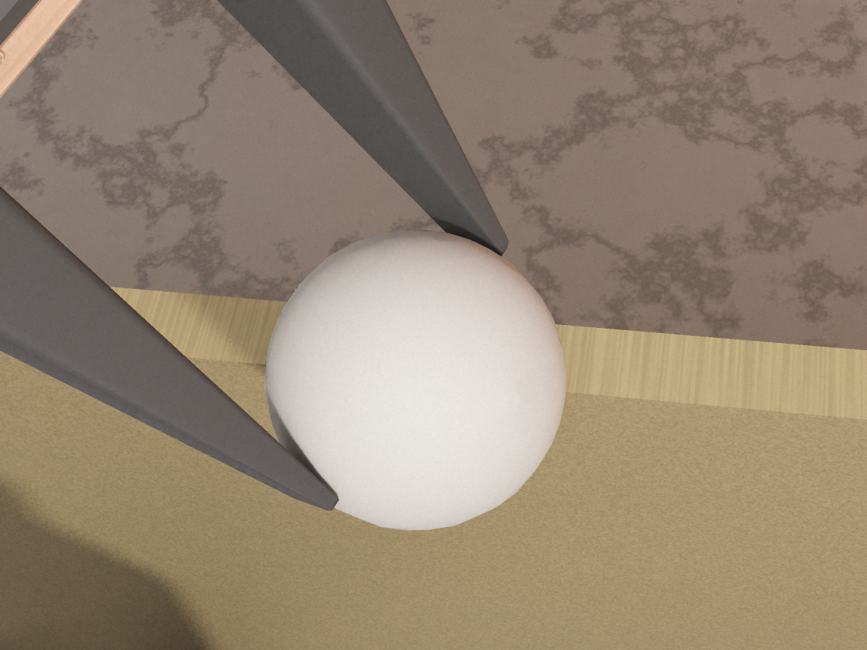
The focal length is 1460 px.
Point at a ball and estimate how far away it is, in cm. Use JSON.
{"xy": [416, 378], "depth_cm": 29.2}
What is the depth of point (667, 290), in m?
1.550
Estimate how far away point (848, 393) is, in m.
0.359
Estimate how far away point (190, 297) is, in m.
0.395
